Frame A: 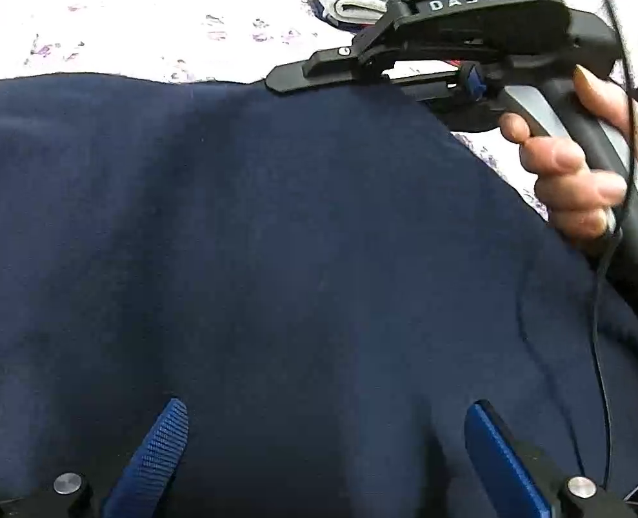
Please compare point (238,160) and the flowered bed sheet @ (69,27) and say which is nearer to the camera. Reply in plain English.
Point (238,160).
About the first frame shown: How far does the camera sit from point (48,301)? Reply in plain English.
9.4 cm, roughly.
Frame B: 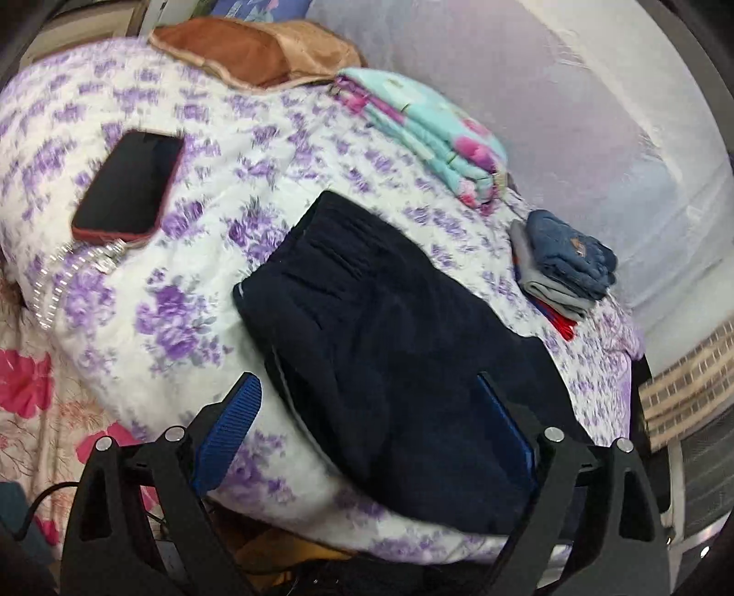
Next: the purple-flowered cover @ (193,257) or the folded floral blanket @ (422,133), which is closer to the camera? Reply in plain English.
The purple-flowered cover is in front.
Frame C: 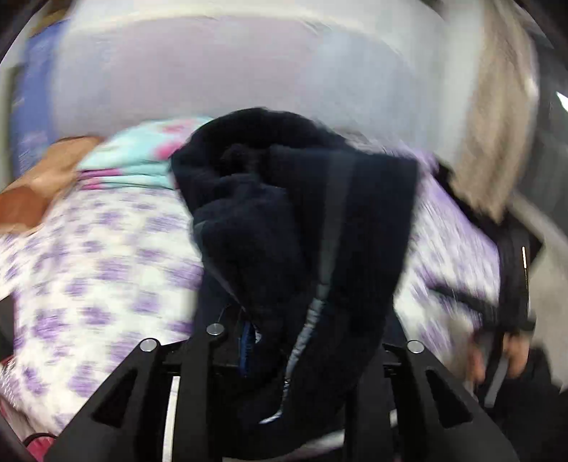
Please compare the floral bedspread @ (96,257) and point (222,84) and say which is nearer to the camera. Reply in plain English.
The floral bedspread @ (96,257) is closer to the camera.
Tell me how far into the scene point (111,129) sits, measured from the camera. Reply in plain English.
The depth is 68.1 cm.
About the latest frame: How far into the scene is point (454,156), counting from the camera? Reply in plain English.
Its depth is about 85.8 cm.
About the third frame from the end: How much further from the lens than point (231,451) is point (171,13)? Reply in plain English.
by 13.4 cm
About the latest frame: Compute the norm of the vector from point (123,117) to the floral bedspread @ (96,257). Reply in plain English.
Somewhere around 76.4 cm.
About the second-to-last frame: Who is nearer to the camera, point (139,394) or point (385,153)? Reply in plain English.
The closer one is point (139,394).
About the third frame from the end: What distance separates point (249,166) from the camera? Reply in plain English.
About 13.6 cm.
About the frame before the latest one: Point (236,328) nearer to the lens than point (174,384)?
No
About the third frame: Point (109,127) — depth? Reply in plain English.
Maybe 67.0 cm.
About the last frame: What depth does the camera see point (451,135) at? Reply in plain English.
It's roughly 84.0 cm from the lens.
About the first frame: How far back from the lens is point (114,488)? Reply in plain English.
6.2 cm, roughly.
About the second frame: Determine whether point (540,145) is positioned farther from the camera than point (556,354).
Yes
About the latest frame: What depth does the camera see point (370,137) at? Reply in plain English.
89.2 cm.
